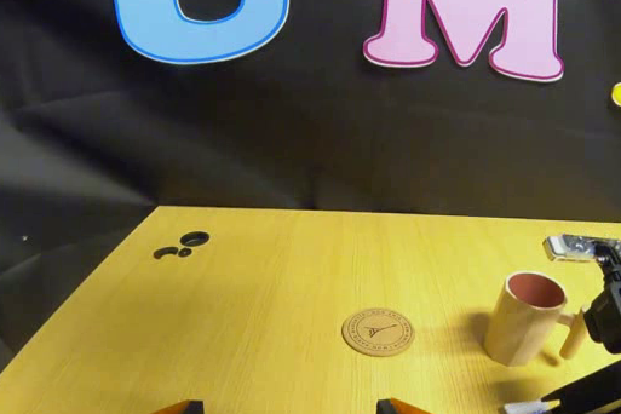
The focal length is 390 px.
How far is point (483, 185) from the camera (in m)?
0.666
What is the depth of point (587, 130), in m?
0.531
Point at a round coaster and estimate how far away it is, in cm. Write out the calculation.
Position in the image: (377, 331)
Opposite edges: (341, 332), (413, 332)
Apparent size = 413 - 341 = 72 px
Actual size ≈ 9.0 cm
Distance = focal length · actual size / apparent size = 390 · 9.0 / 72 = 48.8 cm
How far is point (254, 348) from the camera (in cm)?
44.3
